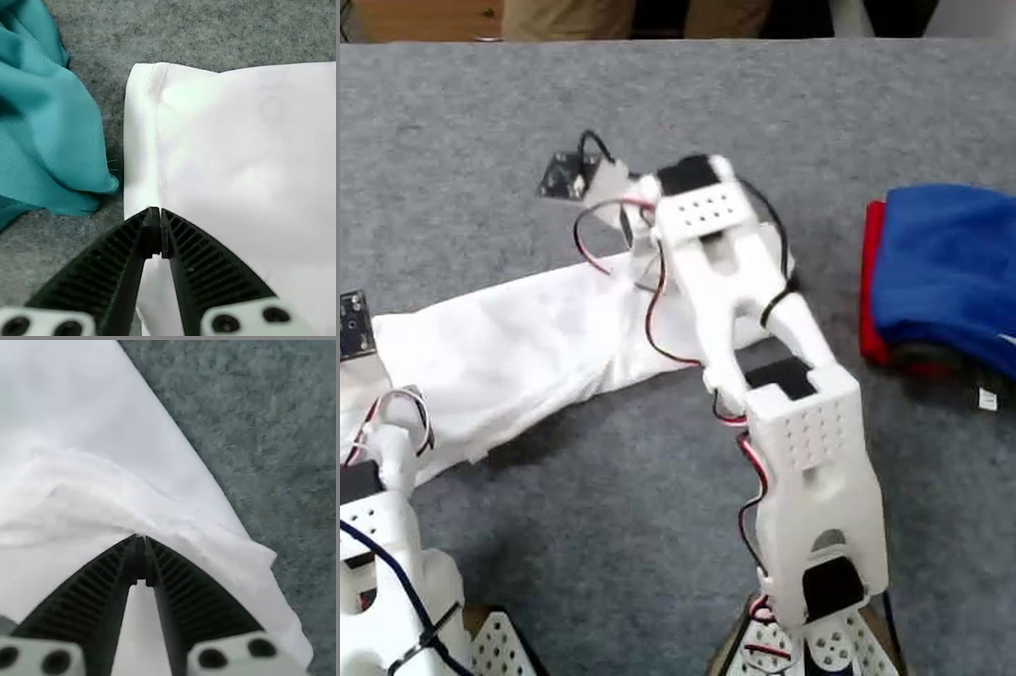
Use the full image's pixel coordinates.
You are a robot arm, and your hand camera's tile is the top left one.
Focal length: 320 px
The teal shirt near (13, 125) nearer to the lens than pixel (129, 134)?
yes
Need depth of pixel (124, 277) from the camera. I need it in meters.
Estimated at 0.094 meters.
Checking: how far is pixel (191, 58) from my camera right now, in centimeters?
Depth: 17.2 centimeters.
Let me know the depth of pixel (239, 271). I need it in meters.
I'd say 0.091 meters.
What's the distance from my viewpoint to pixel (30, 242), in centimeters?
Depth: 15.8 centimeters.
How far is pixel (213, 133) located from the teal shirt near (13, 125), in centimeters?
That's roughly 9.0 centimeters.
